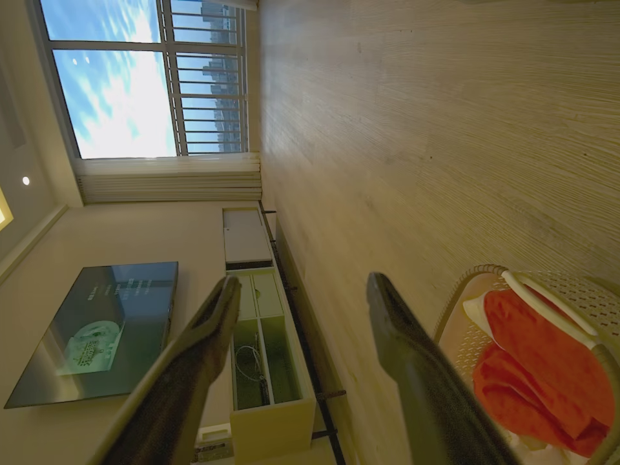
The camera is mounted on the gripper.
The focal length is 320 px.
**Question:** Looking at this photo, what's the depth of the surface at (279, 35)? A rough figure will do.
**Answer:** approximately 2.3 metres

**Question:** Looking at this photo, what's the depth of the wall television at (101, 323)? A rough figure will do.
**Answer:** approximately 1.9 metres

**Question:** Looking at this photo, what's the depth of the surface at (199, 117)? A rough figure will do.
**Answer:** approximately 3.8 metres

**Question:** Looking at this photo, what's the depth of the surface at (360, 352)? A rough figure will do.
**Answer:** approximately 1.3 metres

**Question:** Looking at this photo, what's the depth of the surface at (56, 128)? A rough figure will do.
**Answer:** approximately 3.2 metres

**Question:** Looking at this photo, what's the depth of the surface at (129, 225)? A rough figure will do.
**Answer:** approximately 3.3 metres

